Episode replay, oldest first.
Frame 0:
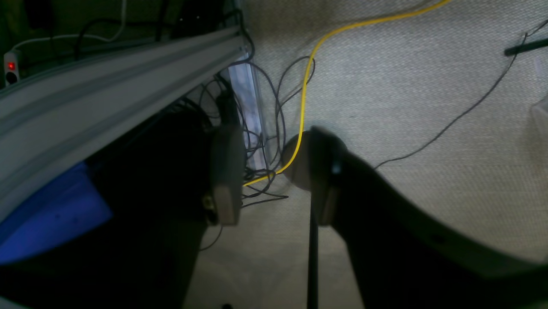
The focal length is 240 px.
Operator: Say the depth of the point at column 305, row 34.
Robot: 67.1cm
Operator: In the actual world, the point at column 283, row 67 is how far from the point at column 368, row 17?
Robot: 26.3cm
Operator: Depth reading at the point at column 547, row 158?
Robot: 70.6cm
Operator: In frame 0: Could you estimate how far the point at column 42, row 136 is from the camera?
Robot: 19.9cm
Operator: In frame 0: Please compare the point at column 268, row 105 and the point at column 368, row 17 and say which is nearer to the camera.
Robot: the point at column 368, row 17
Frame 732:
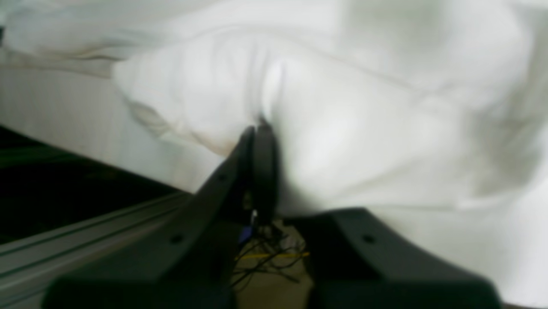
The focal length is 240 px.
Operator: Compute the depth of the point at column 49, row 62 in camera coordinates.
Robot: 26.1cm
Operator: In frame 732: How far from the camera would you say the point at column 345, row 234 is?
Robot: 6.0cm
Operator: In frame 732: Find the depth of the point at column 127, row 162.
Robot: 23.4cm
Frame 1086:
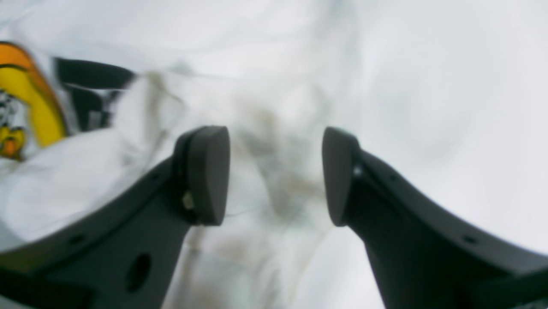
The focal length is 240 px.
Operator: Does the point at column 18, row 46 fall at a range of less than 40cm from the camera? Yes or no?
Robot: yes
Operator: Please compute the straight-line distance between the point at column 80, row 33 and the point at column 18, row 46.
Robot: 5.0cm
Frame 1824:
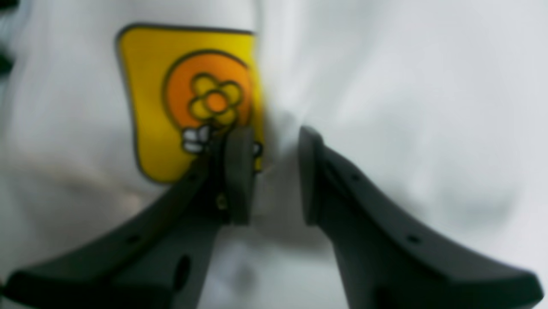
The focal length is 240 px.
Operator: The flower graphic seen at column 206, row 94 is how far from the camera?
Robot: 12.5cm
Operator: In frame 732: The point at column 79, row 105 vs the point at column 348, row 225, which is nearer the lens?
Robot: the point at column 348, row 225
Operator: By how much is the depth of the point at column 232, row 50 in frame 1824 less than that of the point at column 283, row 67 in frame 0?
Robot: 60.5cm
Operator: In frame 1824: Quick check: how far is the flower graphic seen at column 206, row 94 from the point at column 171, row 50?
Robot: 2.9cm
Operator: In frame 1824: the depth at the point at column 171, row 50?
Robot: 12.3cm
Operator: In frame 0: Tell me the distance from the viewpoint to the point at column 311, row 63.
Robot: 70.7cm
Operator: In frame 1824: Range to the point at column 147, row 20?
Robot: 12.1cm
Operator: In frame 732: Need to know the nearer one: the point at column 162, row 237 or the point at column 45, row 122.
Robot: the point at column 162, row 237
